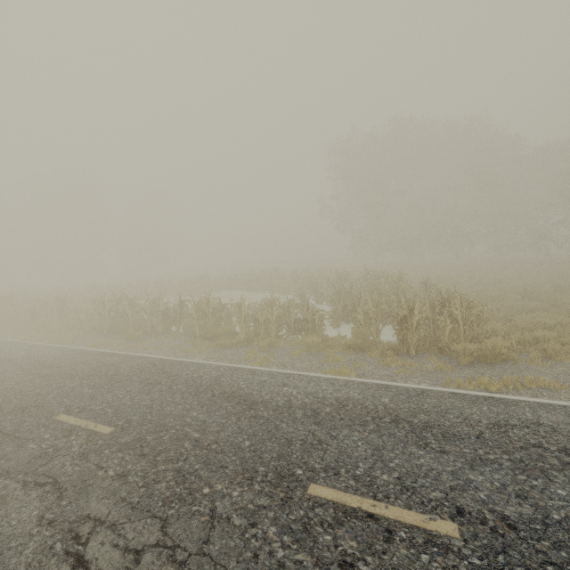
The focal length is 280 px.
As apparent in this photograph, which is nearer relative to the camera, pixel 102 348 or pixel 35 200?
pixel 102 348

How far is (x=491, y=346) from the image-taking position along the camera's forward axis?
7.80 meters

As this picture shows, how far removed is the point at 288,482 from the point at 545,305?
13.4 m

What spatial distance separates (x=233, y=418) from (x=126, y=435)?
201 cm

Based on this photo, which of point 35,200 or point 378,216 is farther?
point 35,200

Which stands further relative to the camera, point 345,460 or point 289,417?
point 289,417

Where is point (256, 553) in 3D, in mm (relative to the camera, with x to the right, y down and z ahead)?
(-318, 2950, 3131)

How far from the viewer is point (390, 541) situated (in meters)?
3.13

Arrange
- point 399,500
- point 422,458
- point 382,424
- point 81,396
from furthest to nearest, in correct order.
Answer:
point 81,396 > point 382,424 > point 422,458 > point 399,500

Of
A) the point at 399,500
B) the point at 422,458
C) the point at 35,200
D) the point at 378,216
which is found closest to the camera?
the point at 399,500

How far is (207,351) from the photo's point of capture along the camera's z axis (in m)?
10.5

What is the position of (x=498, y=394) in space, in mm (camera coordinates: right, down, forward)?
(4561, 2333, 6094)

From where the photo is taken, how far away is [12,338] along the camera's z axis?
1475cm

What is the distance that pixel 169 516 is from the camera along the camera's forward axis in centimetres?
367

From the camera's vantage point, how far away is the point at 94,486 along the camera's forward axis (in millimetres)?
4242

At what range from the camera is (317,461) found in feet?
14.4

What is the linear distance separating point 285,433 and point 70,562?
3.12 meters

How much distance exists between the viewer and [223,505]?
148 inches
